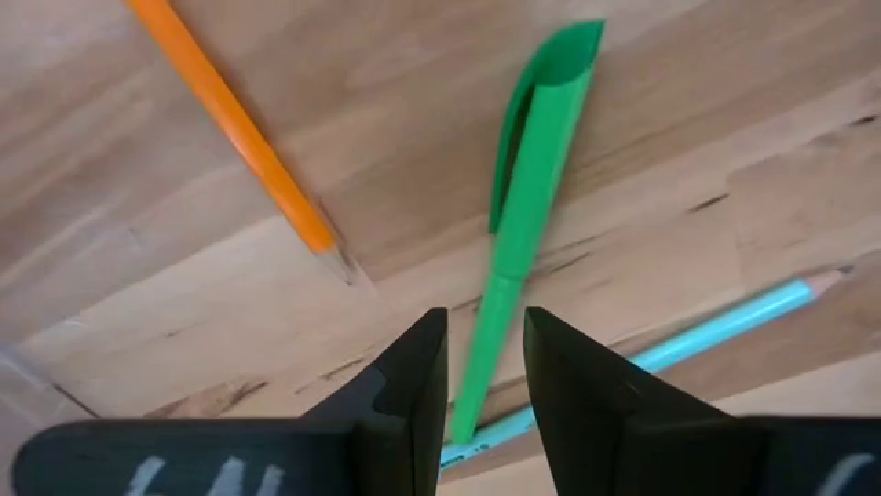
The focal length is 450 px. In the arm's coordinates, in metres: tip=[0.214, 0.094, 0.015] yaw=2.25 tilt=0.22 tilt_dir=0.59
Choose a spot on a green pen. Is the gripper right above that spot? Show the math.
Green pen: pixel (530, 207)
Going straight down, the gripper lands at: (488, 274)
Offset right in the picture ≈ 0.010 m
Offset up in the picture ≈ 0.022 m
Picture right, in the arm's axes = (cos(yaw), sin(yaw)) = (cos(2.25), sin(2.25)) = (-0.628, 0.778)
Picture up, in the arm's axes = (-sin(yaw), cos(yaw)) = (-0.778, -0.628)
Move = offset right × picture right + offset up × picture up = 0.010 × (-0.628, 0.778) + 0.022 × (-0.778, -0.628) = (-0.023, -0.006) m
Goal = tip + move = (0.214, 0.094) + (-0.023, -0.006) = (0.191, 0.088) m
Distance to move = √((-0.023)² + (-0.006)²) = 0.024 m
Lined up (within 0.02 m)? 0.024 ≥ 0.02, so no
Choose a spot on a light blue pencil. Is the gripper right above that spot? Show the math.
Light blue pencil: pixel (716, 331)
Going straight down, the gripper lands at: (488, 274)
Offset right in the picture ≈ 0.075 m
Offset up in the picture ≈ -0.025 m
Picture right, in the arm's axes = (cos(yaw), sin(yaw)) = (cos(2.25), sin(2.25)) = (-0.628, 0.778)
Picture up, in the arm's axes = (-sin(yaw), cos(yaw)) = (-0.778, -0.628)
Move = offset right × picture right + offset up × picture up = 0.075 × (-0.628, 0.778) + (-0.025) × (-0.778, -0.628) = (-0.028, 0.074) m
Goal = tip + move = (0.214, 0.094) + (-0.028, 0.074) = (0.186, 0.168) m
Distance to move = √((-0.028)² + 0.074²) = 0.079 m
Lined up (within 0.02 m)? 0.079 ≥ 0.02, so no
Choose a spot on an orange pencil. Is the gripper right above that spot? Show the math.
Orange pencil: pixel (236, 131)
Going straight down, the gripper lands at: (488, 274)
Offset right in the picture ≈ -0.063 m
Offset up in the picture ≈ 0.039 m
Picture right, in the arm's axes = (cos(yaw), sin(yaw)) = (cos(2.25), sin(2.25)) = (-0.628, 0.778)
Picture up, in the arm's axes = (-sin(yaw), cos(yaw)) = (-0.778, -0.628)
Move = offset right × picture right + offset up × picture up = -0.063 × (-0.628, 0.778) + 0.039 × (-0.778, -0.628) = (0.009, -0.074) m
Goal = tip + move = (0.214, 0.094) + (0.009, -0.074) = (0.223, 0.020) m
Distance to move = √(0.009² + (-0.074)²) = 0.075 m
Lined up (within 0.02 m)? 0.075 ≥ 0.02, so no
